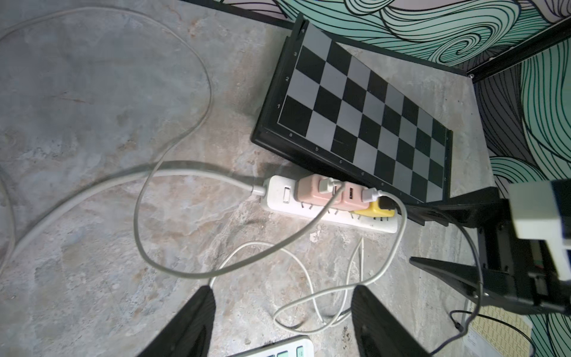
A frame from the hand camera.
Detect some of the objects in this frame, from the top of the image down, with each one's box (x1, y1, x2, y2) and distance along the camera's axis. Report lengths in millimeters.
black folding chessboard: [252, 18, 452, 203], 277 mm
pink plug adapter: [297, 174, 342, 206], 229 mm
white power strip: [261, 175, 398, 233], 244 mm
pink plug adapter: [332, 182, 369, 211], 235 mm
yellow plug: [352, 199, 395, 217], 252 mm
white cable: [272, 238, 364, 335], 279 mm

